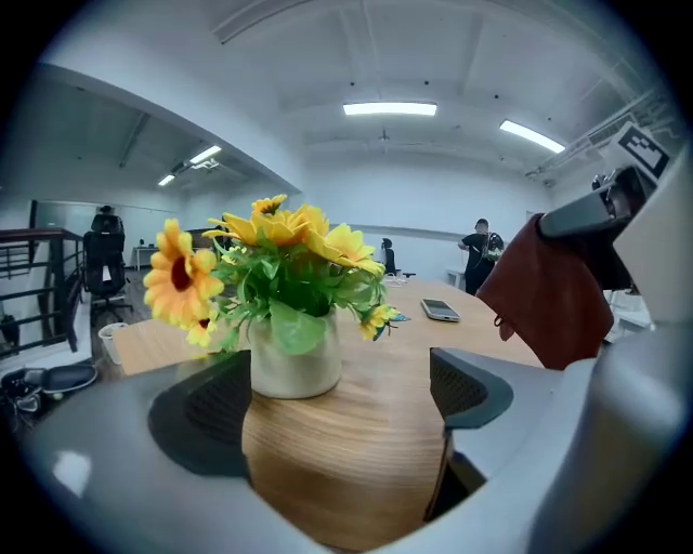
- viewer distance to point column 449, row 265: 291.6 cm
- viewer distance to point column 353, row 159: 307.1 cm
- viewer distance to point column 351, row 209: 325.4 cm
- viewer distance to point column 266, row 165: 213.2 cm
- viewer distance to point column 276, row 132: 208.5 cm
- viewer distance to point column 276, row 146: 219.6 cm
